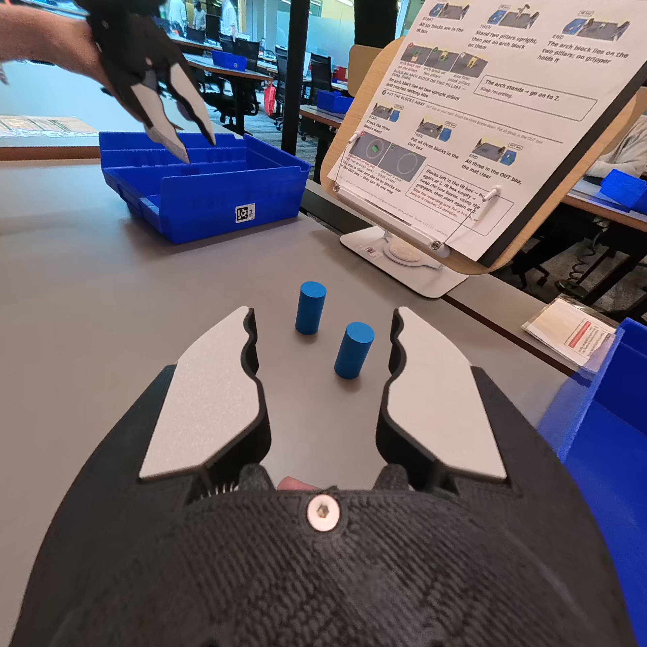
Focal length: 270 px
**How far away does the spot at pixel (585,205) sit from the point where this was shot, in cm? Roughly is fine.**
118

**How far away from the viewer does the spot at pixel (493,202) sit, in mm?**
327

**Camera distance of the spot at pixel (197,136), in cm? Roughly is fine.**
53

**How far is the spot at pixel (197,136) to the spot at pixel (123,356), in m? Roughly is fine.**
0.48

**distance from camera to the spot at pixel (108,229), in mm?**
426

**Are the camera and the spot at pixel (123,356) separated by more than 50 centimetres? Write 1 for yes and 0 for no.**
0

